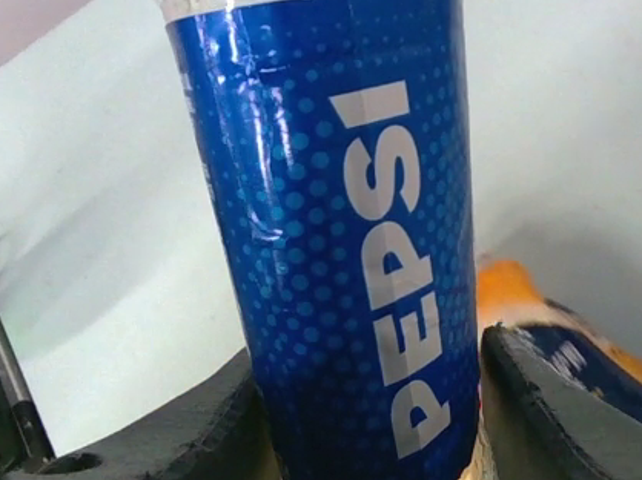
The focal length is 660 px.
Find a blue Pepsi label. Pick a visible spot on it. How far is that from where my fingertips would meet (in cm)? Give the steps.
Where the fingertips would meet: pixel (386, 341), depth ~ 14.9 cm
Blue Pepsi label: pixel (323, 75), depth ~ 7.8 cm
Forward = object depth - fingertip depth = 7.8 - 14.9 = -7.1 cm
Right of the fingertips ~ -0.7 cm
Down from the fingertips ~ -4.0 cm
Total distance = sqrt(forward**2 + right**2 + down**2) = sqrt((-7.1)**2 + (-0.7)**2 + (-4.0)**2) = 8.2 cm
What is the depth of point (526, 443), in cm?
9.6
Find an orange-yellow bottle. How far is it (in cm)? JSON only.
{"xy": [589, 361], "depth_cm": 33.1}
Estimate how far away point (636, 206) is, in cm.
41.8
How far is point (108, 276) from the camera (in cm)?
49.4
